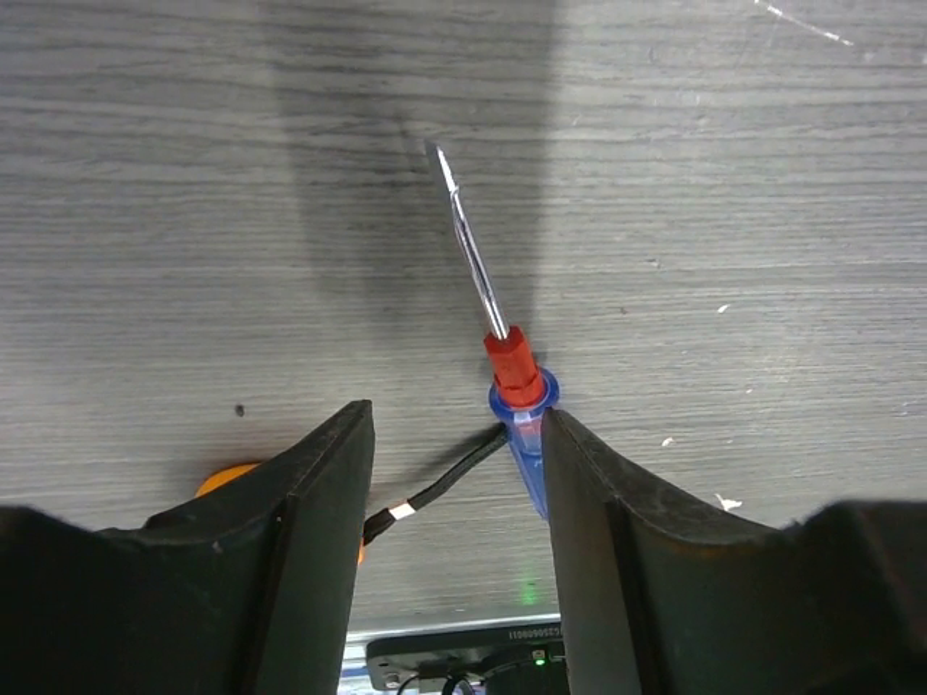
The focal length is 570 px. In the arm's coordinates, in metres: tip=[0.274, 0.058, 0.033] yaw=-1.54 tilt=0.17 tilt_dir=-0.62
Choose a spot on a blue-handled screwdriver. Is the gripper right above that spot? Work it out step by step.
Blue-handled screwdriver: at (500, 351)
Spot straight below the gripper: (448, 355)
Offset right in the picture ≈ 0.014 m
Offset up in the picture ≈ 0.008 m
Picture right, in the arm's axes = (cos(yaw), sin(yaw)) = (cos(-1.54), sin(-1.54)) = (0.031, -1.000)
Picture up, in the arm's axes = (-sin(yaw), cos(yaw)) = (1.000, 0.031)
Move = offset right × picture right + offset up × picture up = 0.014 × (0.031, -1.000) + 0.008 × (1.000, 0.031) = (0.008, -0.014) m
New position = tip + move = (0.274, 0.058) + (0.008, -0.014) = (0.282, 0.044) m
Length of the move = √(0.008² + (-0.014)²) = 0.016 m
Lined up (within 0.02 m)? 0.016 < 0.02, so yes
